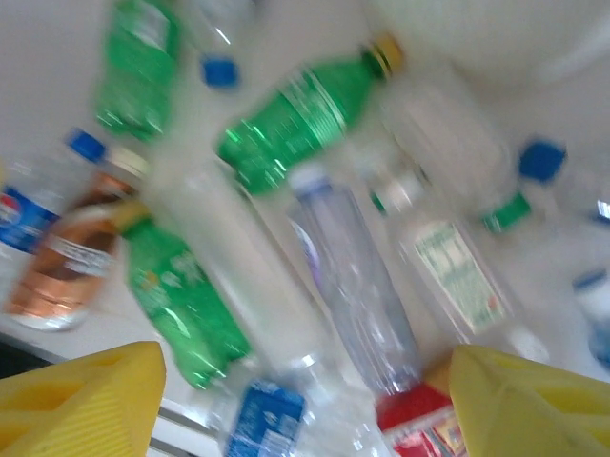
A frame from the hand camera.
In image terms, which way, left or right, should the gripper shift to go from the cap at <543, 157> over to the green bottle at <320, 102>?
left
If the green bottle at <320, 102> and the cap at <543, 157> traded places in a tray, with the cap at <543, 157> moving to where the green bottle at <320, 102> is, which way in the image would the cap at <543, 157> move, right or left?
left
